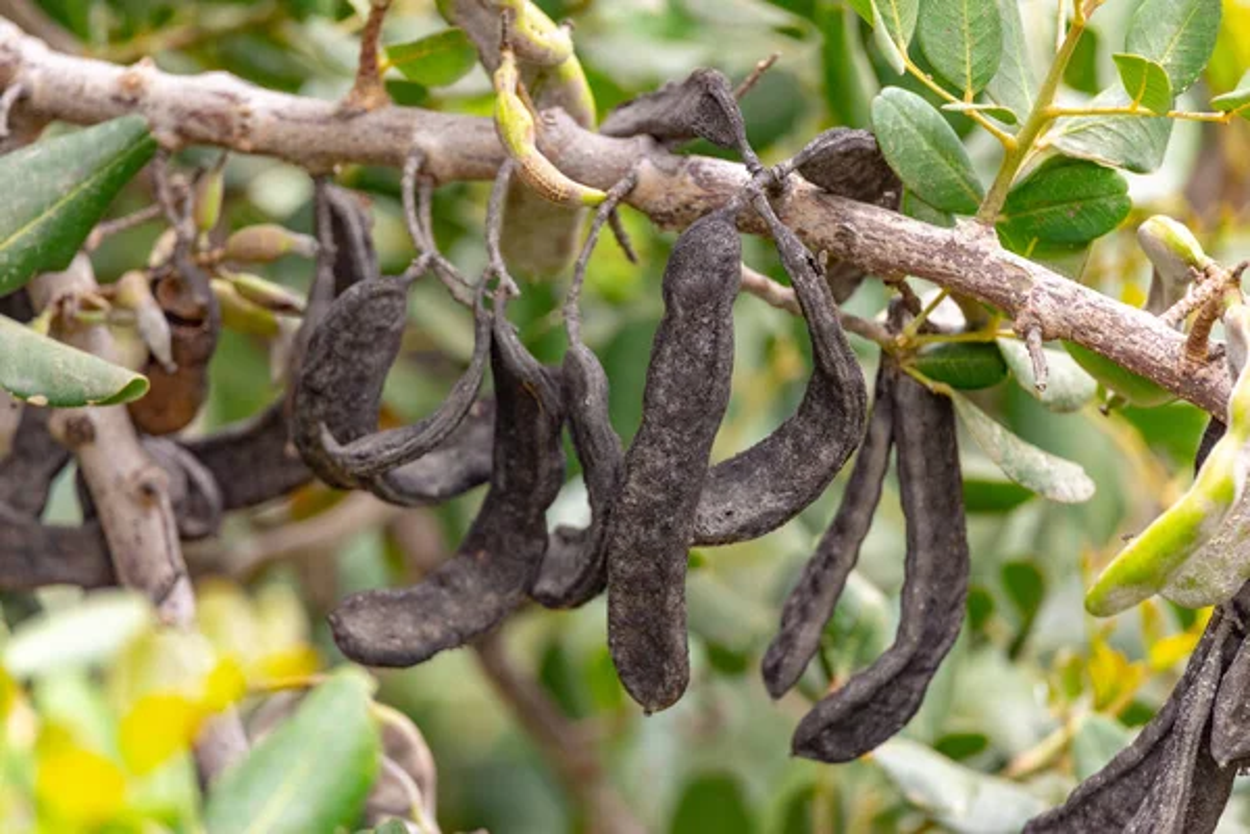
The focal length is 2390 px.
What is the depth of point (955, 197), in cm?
65.5
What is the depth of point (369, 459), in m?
0.666
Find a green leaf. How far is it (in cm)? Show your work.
Position in the image: (1026, 457)
Opposite edges: (951, 397), (1088, 499)
Apparent size = √((1088 - 951)² + (499 - 397)²) = 171 px
True size ≈ 5.0 cm
Depth = focal length · true size / apparent size = 2390 · 5.0 / 171 = 69.9 cm
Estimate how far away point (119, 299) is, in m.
0.756
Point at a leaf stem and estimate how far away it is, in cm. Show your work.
Position in the image: (1032, 124)
Opposite edges: (986, 224), (1084, 13)
Apparent size = √((1084 - 986)² + (224 - 13)²) = 233 px
True size ≈ 6.3 cm
Depth = focal length · true size / apparent size = 2390 · 6.3 / 233 = 64.6 cm
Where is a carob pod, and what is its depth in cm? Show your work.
Position in the image: (671, 463)
Opposite edges: (634, 697), (713, 213)
Apparent size = √((713 - 634)² + (697 - 213)²) = 490 px
True size ≈ 12.4 cm
Depth = focal length · true size / apparent size = 2390 · 12.4 / 490 = 60.5 cm
